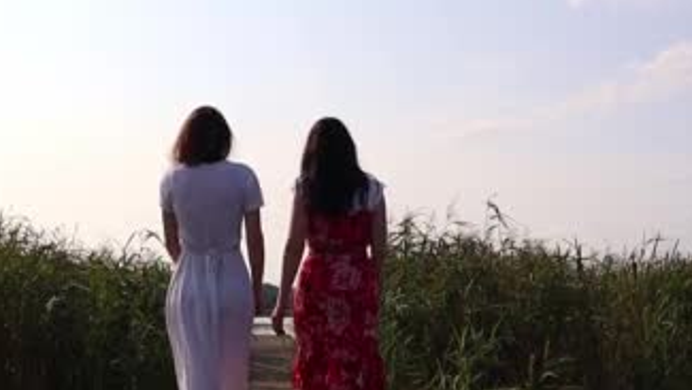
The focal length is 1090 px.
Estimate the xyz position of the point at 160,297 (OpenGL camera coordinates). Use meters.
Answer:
(-1.57, -0.86, -9.13)

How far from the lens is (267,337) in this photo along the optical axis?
11.7 meters

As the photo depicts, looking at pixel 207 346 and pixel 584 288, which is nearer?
pixel 207 346

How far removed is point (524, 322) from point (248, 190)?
506cm

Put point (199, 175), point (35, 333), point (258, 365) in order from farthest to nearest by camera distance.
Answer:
1. point (258, 365)
2. point (35, 333)
3. point (199, 175)

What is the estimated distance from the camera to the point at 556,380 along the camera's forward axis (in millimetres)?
9017

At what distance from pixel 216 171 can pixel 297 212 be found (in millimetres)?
442

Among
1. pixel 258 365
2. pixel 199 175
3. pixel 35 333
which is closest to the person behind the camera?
pixel 199 175

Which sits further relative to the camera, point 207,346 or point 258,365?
point 258,365

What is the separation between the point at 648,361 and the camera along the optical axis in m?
9.30

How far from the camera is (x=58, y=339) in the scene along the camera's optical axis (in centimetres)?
783

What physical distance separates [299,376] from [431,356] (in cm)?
412

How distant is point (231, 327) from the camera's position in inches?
177

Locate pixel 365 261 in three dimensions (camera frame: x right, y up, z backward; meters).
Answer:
(0.08, -0.29, -4.76)

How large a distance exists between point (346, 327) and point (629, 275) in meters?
6.54

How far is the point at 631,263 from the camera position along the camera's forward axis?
11459 millimetres

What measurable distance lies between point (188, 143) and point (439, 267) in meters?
5.39

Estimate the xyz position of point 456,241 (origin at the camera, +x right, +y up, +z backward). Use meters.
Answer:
(1.03, -0.44, -10.22)

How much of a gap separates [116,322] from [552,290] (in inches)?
145

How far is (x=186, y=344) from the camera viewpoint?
4.48 metres

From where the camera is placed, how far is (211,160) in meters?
4.47

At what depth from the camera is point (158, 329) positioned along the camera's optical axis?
8.34 m

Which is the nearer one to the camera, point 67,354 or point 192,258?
point 192,258
